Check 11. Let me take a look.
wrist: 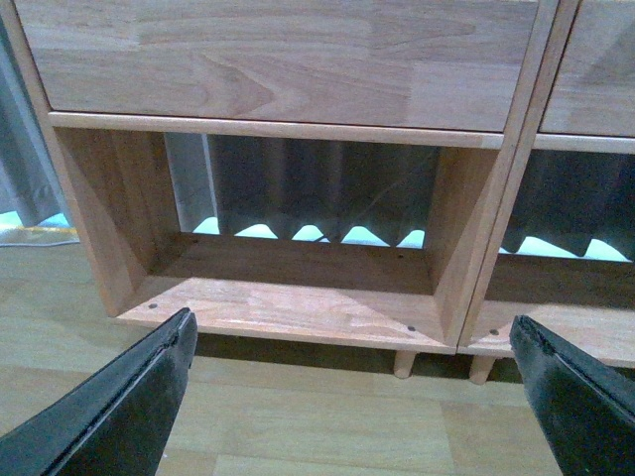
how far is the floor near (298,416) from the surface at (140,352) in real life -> 63.9 cm.
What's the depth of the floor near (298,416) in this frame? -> 66.0 cm.
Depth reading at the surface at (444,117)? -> 43.2 cm.
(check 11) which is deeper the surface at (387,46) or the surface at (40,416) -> The surface at (387,46).
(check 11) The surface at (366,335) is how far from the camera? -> 64.8 cm.
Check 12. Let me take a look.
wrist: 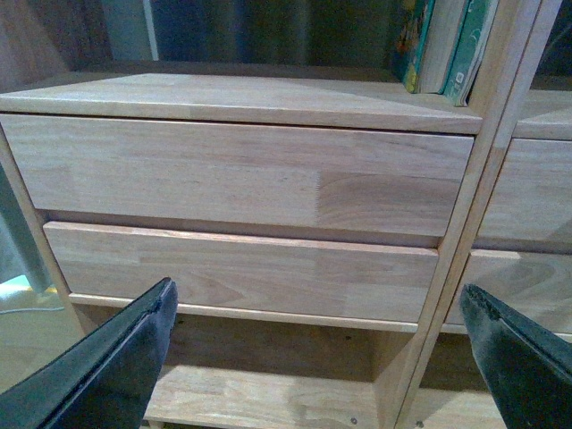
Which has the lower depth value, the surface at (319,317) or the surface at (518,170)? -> The surface at (518,170).
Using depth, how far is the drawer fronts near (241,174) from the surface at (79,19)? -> 40.4 cm.
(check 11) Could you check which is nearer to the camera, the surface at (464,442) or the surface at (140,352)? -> The surface at (140,352).
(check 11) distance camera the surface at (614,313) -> 70.0 cm.
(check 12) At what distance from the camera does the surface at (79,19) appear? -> 56.1 cm.
